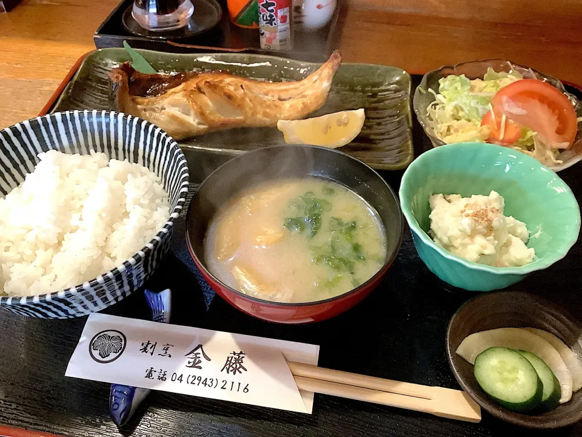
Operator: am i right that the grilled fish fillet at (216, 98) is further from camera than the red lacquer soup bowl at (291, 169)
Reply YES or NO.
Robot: YES
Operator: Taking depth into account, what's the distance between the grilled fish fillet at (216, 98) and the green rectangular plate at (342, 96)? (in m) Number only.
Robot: 0.096
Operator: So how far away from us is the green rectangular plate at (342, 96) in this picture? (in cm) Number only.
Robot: 44.6
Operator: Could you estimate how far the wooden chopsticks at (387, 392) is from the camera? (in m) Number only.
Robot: 0.286
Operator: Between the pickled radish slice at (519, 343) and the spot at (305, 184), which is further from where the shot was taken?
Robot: spot at (305, 184)
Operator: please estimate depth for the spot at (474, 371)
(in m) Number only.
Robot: 0.287
